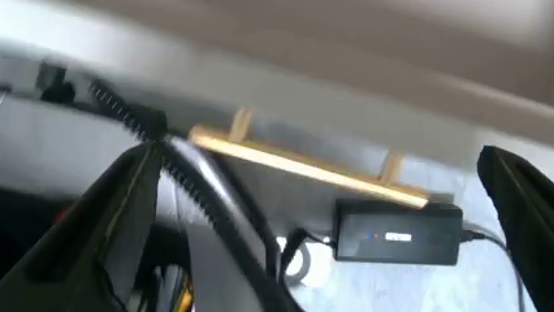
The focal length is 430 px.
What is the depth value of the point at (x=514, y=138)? 154 millimetres
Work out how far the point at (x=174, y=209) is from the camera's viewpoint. 473 millimetres
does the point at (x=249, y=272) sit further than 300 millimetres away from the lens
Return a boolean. True
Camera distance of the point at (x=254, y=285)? 492 millimetres
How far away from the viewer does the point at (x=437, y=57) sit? 320 millimetres
